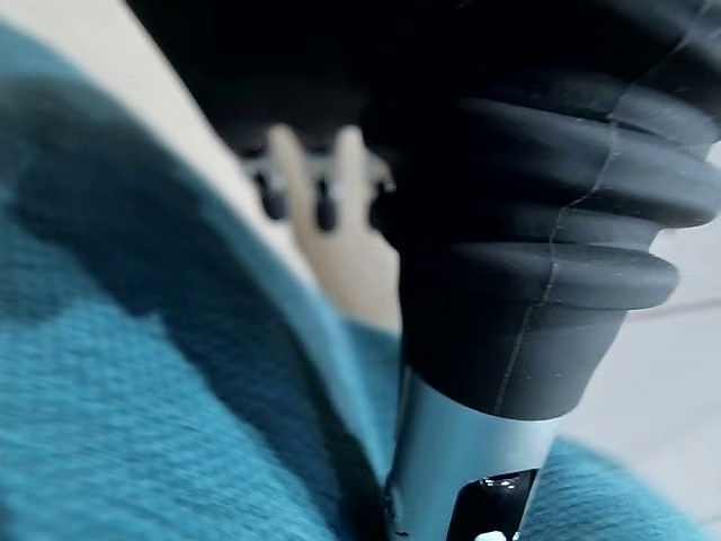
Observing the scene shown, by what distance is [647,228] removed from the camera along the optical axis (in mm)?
62

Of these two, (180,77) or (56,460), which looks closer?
(56,460)

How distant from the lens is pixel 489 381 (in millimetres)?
67

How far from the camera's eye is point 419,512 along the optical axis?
0.258ft

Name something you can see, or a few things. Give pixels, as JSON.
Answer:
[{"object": "cushion", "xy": [135, 383]}]

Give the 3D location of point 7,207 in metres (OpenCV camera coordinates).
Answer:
(-0.092, -0.021, 0.089)

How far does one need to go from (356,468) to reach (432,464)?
28 millimetres

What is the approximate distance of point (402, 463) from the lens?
0.266 feet

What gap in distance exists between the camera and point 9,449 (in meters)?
0.058

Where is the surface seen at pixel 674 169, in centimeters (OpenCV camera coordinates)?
(5.1, -2.0, 5.8)

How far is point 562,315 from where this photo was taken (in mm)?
61

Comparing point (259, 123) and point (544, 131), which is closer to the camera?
point (544, 131)

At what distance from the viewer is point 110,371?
7.5 cm

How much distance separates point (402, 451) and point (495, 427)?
0.024 m

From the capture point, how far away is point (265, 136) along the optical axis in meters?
0.107

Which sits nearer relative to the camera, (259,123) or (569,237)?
(569,237)

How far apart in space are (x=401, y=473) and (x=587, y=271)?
59 mm
